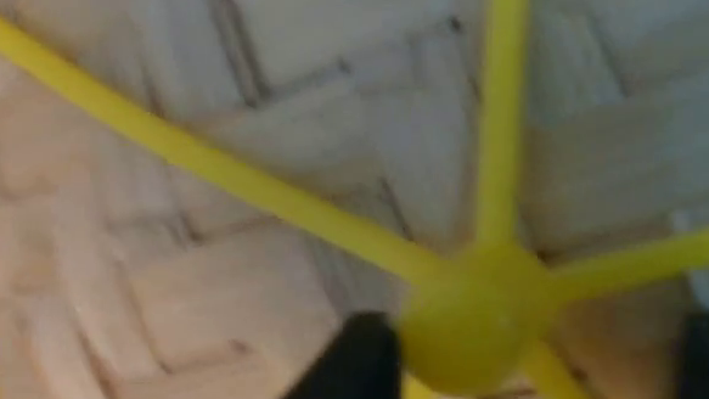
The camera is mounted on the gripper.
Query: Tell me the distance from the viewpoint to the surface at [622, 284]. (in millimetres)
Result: 121 mm
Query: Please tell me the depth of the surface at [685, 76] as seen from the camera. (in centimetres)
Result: 11.4 cm
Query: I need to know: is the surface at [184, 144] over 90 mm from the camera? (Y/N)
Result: Y
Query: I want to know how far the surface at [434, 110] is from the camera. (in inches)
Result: 4.8 in
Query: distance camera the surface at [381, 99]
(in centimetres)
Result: 12.6 cm
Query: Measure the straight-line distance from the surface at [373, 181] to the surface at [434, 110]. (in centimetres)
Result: 1.1 cm
